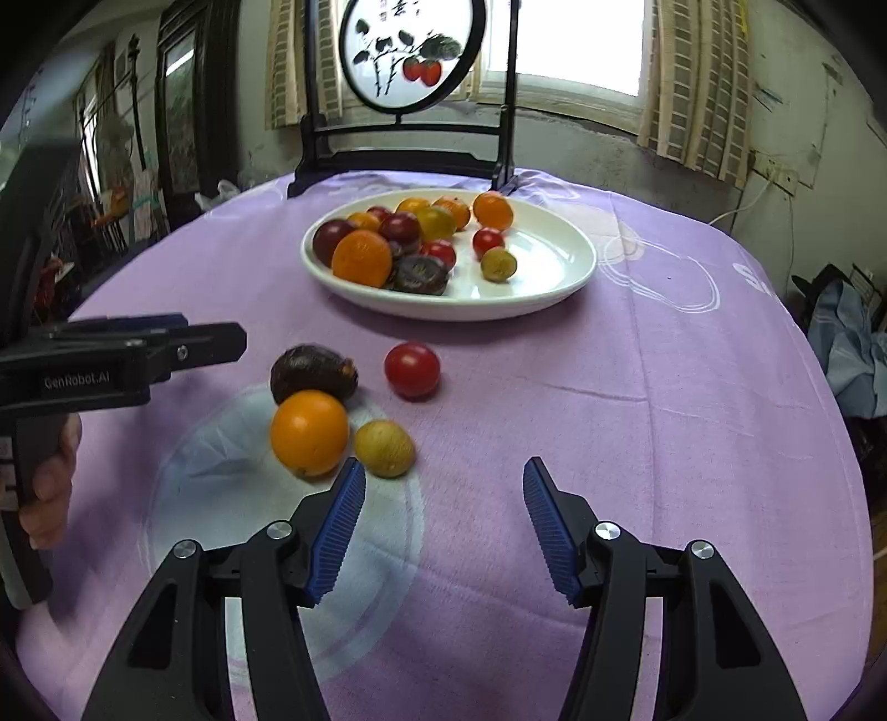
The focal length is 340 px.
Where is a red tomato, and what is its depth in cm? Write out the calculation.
Position in the image: (411, 364)
Edge pixels: (411, 343), (411, 399)
Size in pixels = 399 - 343 = 56 px
Real size: about 2.9 cm
Depth = focal length * real size / size in pixels = 340 * 2.9 / 56 = 17.6 cm
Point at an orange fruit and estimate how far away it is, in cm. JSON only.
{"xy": [309, 426], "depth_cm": 13.7}
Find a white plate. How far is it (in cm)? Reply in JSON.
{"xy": [555, 256], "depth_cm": 29.3}
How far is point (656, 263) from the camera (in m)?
0.306
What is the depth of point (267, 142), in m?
1.096
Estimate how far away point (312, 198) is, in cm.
43.1
